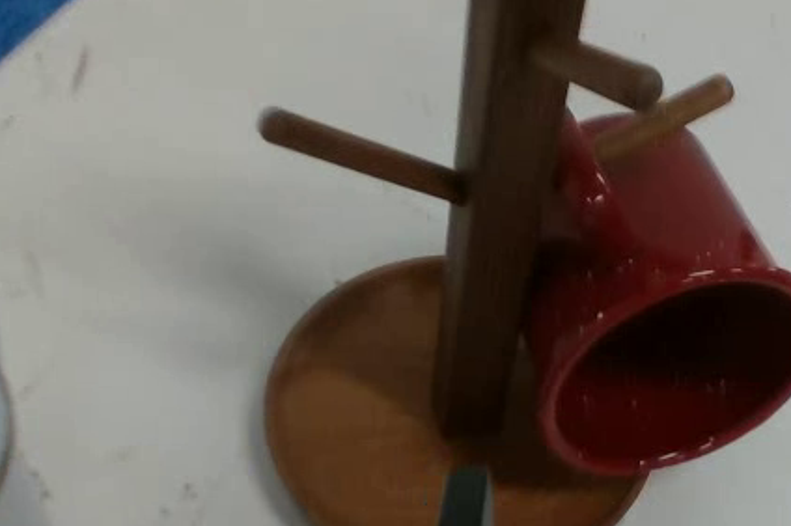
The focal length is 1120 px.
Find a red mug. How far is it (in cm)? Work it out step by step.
Pixel: (668, 329)
Opposite edges: (647, 471), (707, 158)
Apparent size = √((707 - 647)² + (471 - 158)²) = 319 px
True size ≈ 10.9 cm
Depth = focal length · true size / apparent size = 1120 · 10.9 / 319 = 38.3 cm
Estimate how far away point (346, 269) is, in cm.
48.1
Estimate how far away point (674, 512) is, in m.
0.435
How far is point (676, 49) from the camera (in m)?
0.604
